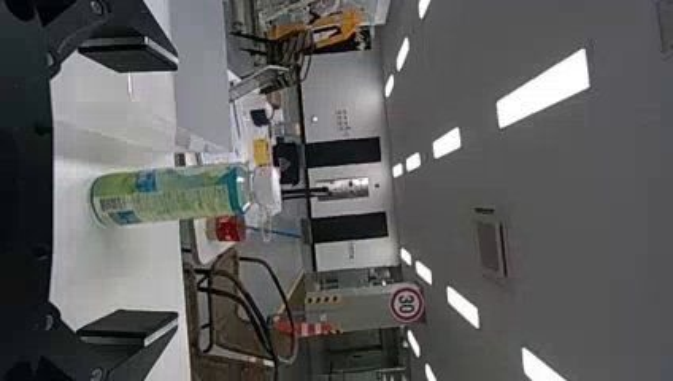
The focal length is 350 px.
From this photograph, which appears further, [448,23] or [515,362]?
[448,23]

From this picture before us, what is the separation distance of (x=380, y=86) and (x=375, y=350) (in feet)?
25.05

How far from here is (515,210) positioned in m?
3.31

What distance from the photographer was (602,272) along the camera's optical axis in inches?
88.68

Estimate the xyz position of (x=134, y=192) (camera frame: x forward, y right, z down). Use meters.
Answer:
(0.334, -0.202, 0.004)

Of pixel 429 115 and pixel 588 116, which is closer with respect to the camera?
pixel 588 116

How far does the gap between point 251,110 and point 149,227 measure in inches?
42.41

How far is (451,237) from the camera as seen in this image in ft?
16.91

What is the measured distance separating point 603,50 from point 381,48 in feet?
23.28

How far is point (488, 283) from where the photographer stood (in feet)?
13.24

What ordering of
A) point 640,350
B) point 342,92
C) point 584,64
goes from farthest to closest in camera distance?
point 342,92, point 584,64, point 640,350

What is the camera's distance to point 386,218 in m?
9.10

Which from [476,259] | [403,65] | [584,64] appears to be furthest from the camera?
[403,65]

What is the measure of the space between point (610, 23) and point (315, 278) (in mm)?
8208

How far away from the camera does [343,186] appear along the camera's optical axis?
8.96m

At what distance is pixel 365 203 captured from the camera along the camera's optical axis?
9.06 meters

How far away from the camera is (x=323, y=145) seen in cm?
887.5

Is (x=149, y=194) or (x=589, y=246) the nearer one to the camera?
(x=149, y=194)

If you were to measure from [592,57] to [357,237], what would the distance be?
24.109ft

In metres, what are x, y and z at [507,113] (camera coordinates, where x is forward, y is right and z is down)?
(3.275, 1.584, -0.723)

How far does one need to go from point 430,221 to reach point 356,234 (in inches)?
128.55

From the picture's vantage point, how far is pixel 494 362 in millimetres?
4017

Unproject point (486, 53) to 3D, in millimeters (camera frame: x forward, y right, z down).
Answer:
(3637, 1543, -1445)
